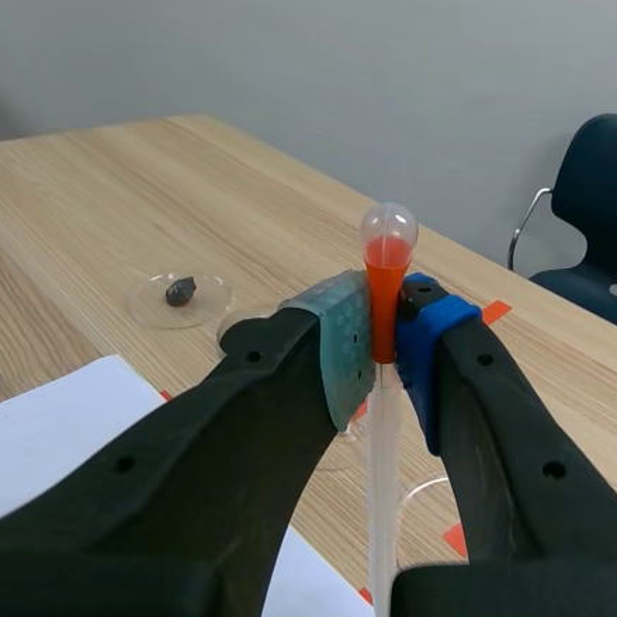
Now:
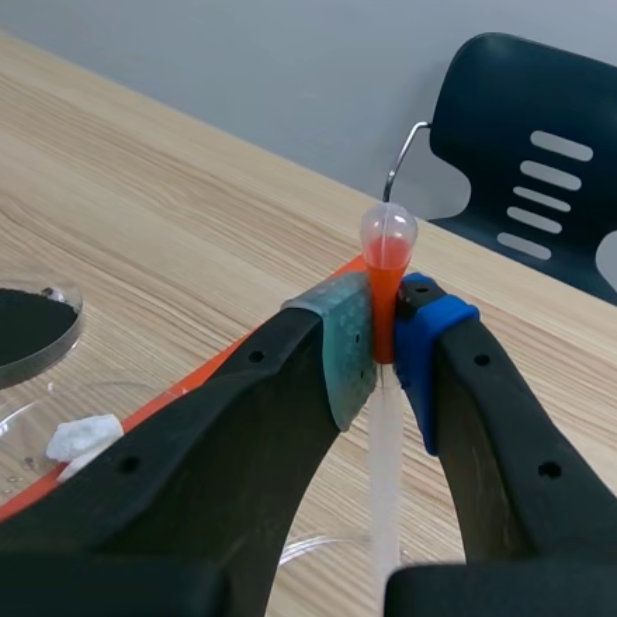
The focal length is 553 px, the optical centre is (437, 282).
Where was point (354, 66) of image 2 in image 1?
[490, 140]
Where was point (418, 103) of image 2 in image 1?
[542, 172]
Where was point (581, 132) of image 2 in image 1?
out of view
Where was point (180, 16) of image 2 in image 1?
[357, 105]
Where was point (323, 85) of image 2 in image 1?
[464, 155]
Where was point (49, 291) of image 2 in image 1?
hidden
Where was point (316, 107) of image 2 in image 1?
[457, 173]
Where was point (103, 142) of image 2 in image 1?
[317, 219]
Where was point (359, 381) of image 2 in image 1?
on the gripper
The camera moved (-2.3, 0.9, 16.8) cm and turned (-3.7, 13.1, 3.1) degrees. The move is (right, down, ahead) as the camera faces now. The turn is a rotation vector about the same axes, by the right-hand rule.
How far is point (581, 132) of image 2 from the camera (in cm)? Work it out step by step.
Match in image 1: out of view, so can't triangulate
Depth ≈ 91.2 cm
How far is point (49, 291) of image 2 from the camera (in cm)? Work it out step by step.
Match in image 1: hidden, so can't triangulate
Depth ≈ 30.1 cm
